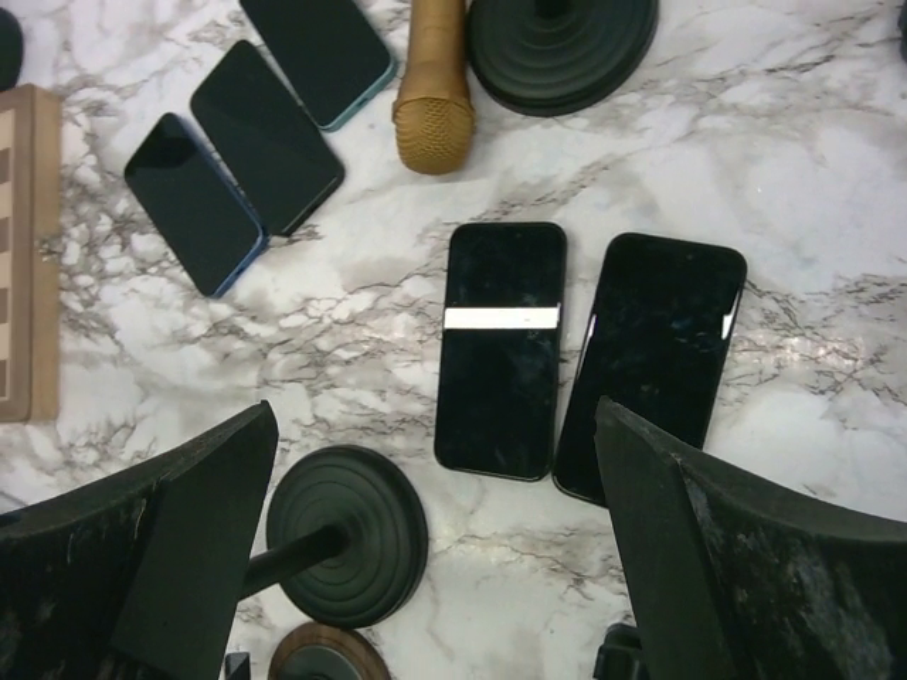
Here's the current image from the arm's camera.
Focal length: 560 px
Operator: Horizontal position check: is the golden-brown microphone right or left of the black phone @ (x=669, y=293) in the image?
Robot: left
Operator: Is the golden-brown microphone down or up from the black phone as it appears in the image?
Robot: up
